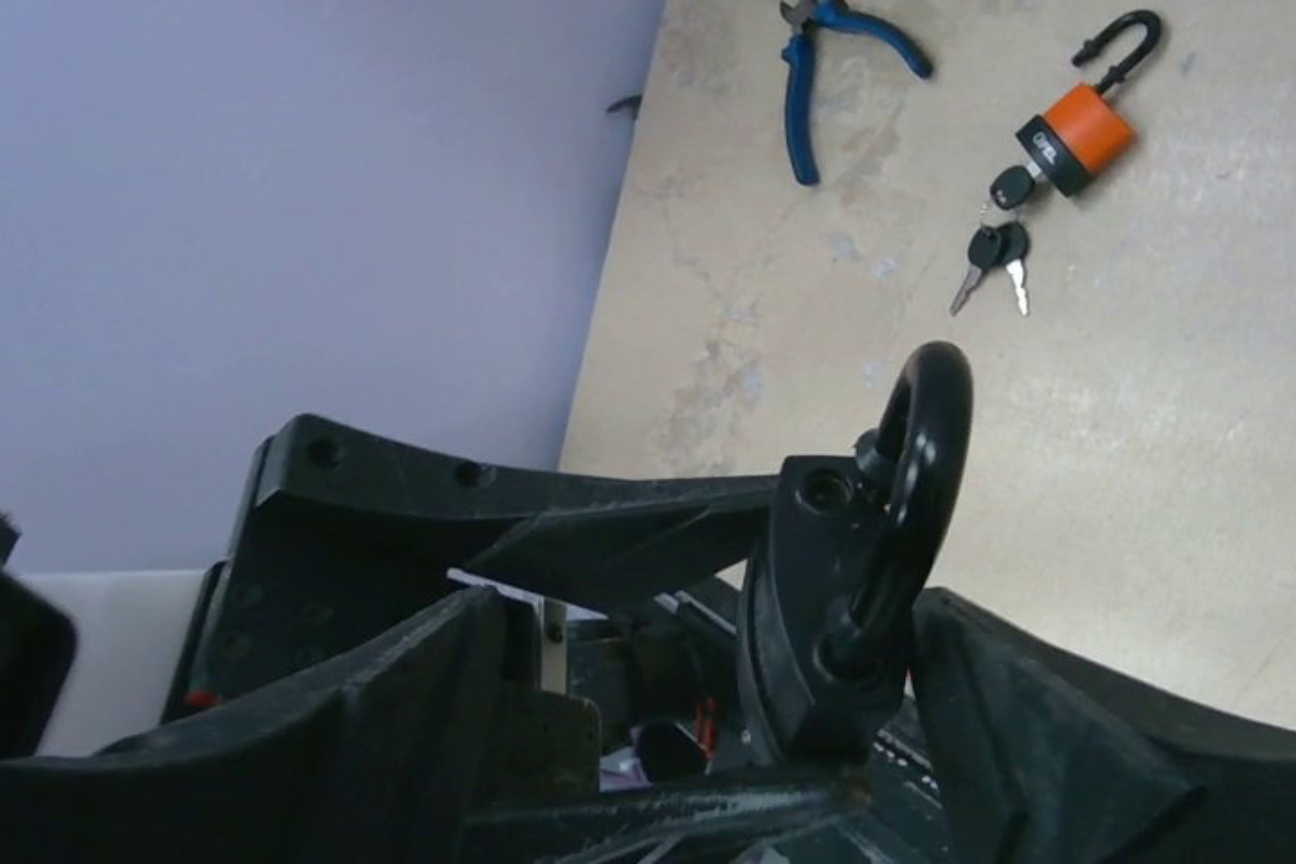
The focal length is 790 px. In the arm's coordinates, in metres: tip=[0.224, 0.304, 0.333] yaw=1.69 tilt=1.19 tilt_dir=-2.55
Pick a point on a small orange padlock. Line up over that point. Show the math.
Small orange padlock: at (1073, 139)
Going straight down, the gripper lands at: (1228, 572)
Gap right in the image ≈ -0.041 m
Gap up in the image ≈ 0.221 m
Image right, in the arm's axes = (cos(yaw), sin(yaw)) = (cos(1.69), sin(1.69)) = (-0.119, 0.993)
Image up, in the arm's axes = (-sin(yaw), cos(yaw)) = (-0.993, -0.119)
Move = gap right × image right + gap up × image up = -0.041 × (-0.119, 0.993) + 0.221 × (-0.993, -0.119) = (-0.215, -0.067) m
Target = tip + move = (0.224, 0.304) + (-0.215, -0.067) = (0.009, 0.237) m
Length of the move = √((-0.215)² + (-0.067)²) = 0.225 m
Lined up already (within 0.02 m)? 0.225 ≥ 0.02, so no
